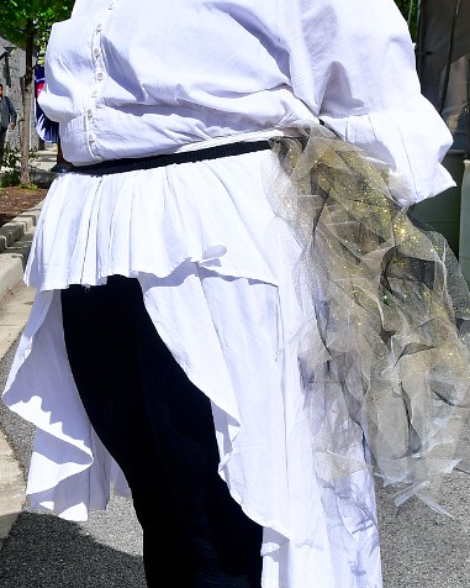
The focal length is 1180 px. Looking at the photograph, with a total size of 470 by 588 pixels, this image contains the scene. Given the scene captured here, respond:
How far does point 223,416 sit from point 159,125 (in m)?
0.49

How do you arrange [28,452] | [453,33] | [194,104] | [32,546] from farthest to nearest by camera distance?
1. [453,33]
2. [28,452]
3. [32,546]
4. [194,104]

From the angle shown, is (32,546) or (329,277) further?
(32,546)

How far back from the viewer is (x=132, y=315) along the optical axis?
2029mm

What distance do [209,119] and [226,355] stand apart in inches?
15.4

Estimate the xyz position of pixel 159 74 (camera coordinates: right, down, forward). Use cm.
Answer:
(-12, -36, 192)

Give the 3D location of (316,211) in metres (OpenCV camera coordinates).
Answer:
(0.13, -0.13, 1.94)

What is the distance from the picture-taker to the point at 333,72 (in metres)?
1.97

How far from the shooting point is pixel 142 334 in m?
1.99

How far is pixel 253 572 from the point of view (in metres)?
2.00

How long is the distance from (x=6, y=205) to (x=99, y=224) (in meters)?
14.0

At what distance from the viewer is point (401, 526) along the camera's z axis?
398 centimetres

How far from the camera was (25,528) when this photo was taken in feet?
12.8

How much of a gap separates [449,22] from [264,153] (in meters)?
12.5

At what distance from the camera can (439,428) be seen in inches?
80.2

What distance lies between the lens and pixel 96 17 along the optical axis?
2073 mm

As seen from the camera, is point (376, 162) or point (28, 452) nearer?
point (376, 162)

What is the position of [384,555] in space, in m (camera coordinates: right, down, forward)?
(0.47, 0.82, 3.70)

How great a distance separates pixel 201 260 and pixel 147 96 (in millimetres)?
293

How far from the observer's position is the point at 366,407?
1979 mm

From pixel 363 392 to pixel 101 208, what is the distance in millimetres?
541

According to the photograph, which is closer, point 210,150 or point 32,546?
point 210,150

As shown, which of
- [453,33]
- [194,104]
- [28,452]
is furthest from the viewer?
[453,33]
